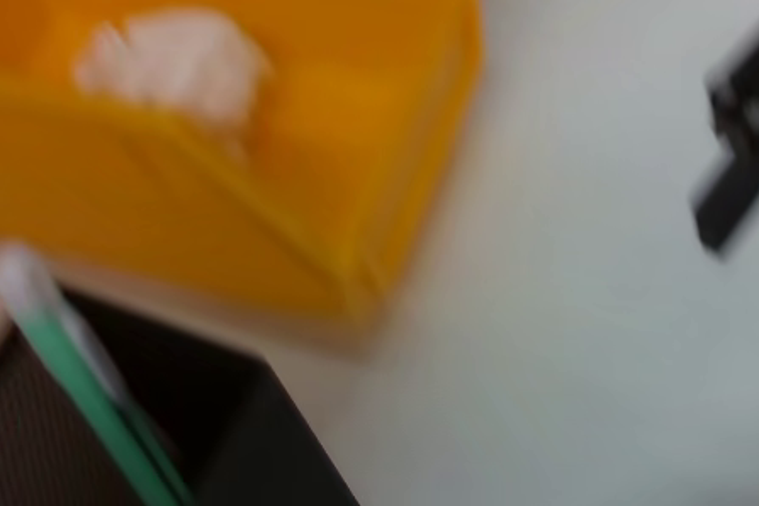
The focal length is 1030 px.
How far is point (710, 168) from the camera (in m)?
0.39
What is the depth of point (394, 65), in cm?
41.6
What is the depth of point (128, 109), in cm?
28.2
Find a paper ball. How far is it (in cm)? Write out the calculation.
Pixel: (175, 68)
Edges: (95, 32), (260, 84)
Apparent span = √((260 - 95)² + (84 - 32)²) = 173 px
Actual span ≈ 6.2 cm
Depth = focal length · actual span / apparent span = 1030 · 6.2 / 173 = 36.9 cm
